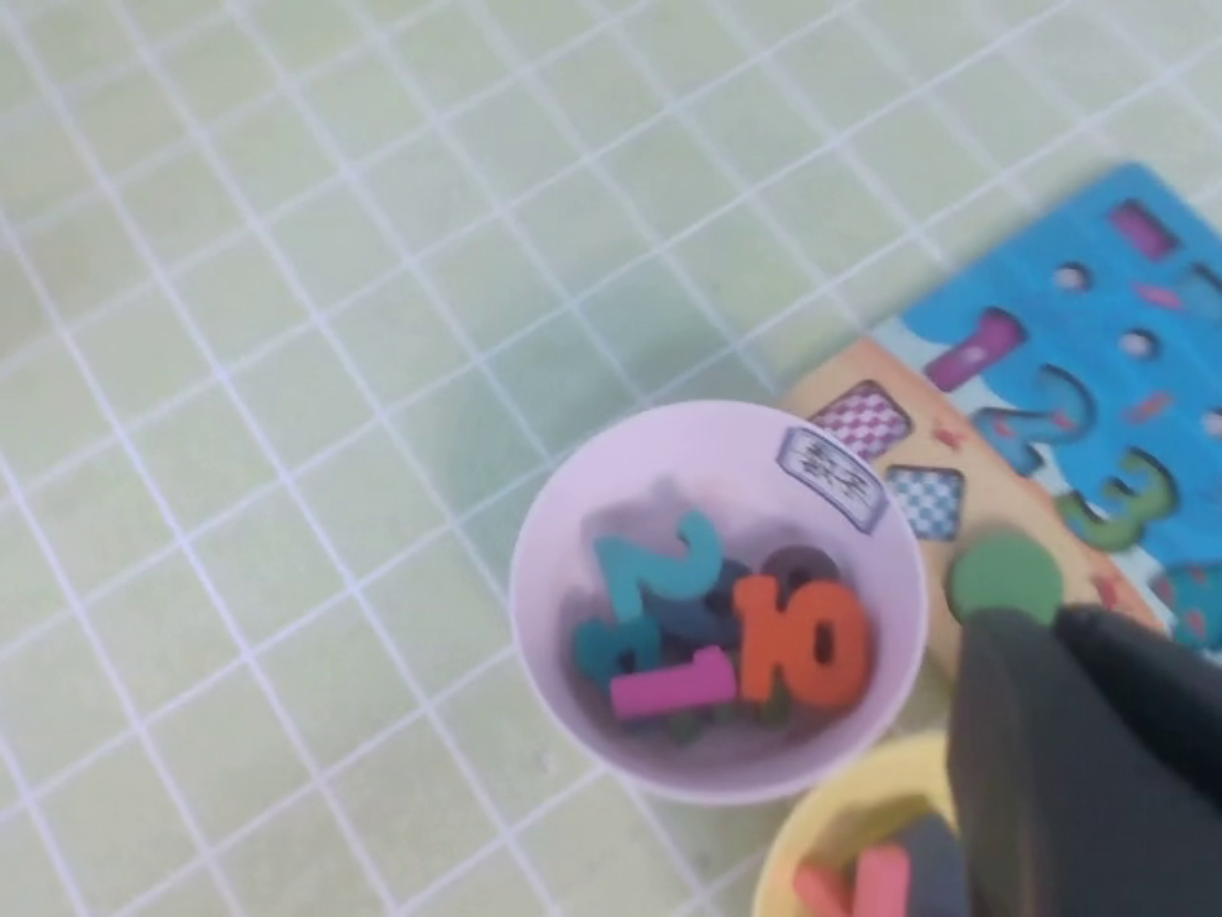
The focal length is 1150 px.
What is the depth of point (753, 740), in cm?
35.5
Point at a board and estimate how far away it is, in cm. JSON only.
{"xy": [1037, 400], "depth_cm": 40.2}
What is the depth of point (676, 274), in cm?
43.3
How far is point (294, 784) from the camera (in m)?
0.367
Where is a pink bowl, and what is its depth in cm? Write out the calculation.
Location: (753, 467)
Edge pixels: (556, 474), (884, 729)
Apparent span = sqrt((884 - 556)^2 + (729 - 474)^2) = 415 px
Physical span ≈ 12.3 cm
Depth = focal length * physical span / apparent span = 1150 * 12.3 / 415 = 34.1 cm
